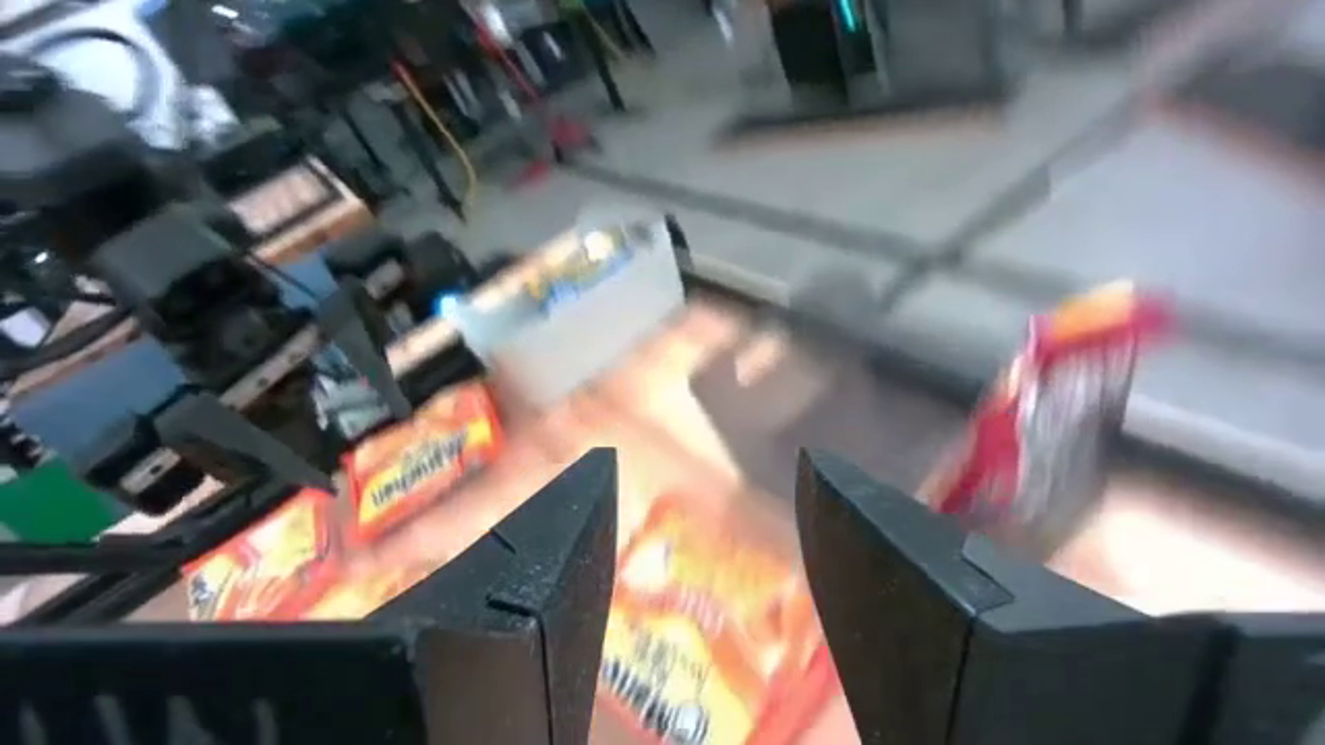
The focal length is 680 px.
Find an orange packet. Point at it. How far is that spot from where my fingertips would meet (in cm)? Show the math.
Where the fingertips would meet: pixel (725, 487), depth ≈ 10.9 cm
Orange packet: pixel (406, 464), depth ≈ 54.2 cm
Forward = object depth − fingertip depth = 54.2 − 10.9 = 43.3 cm
Right of the fingertips ≈ -21.3 cm
Down from the fingertips ≈ 5.6 cm
Distance = √(forward² + right² + down²) = √(43.3² + (-21.3)² + 5.6²) = 48.6 cm
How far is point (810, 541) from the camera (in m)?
0.10
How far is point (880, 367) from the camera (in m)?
0.46
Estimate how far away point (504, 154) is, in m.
4.52
